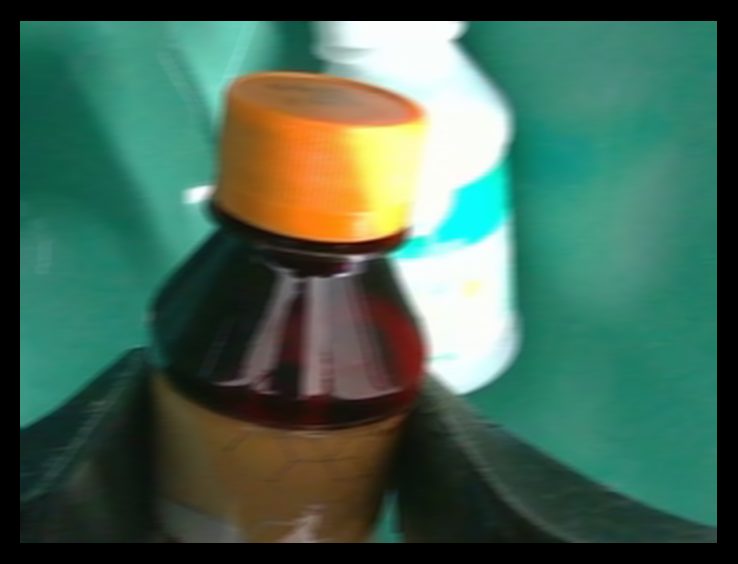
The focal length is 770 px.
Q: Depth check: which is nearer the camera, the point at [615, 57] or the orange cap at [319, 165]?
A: the orange cap at [319, 165]
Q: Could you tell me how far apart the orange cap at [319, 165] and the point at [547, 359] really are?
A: 10.8 centimetres
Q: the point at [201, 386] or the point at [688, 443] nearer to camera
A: the point at [201, 386]
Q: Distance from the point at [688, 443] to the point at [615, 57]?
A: 7.8 centimetres
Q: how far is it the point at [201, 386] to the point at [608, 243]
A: 8.9 centimetres
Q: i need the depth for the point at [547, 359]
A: 18.9 centimetres
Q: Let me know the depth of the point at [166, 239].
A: 18.0 centimetres
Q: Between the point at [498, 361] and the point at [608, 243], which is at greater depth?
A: the point at [498, 361]
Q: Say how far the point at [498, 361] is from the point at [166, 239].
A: 8.4 centimetres
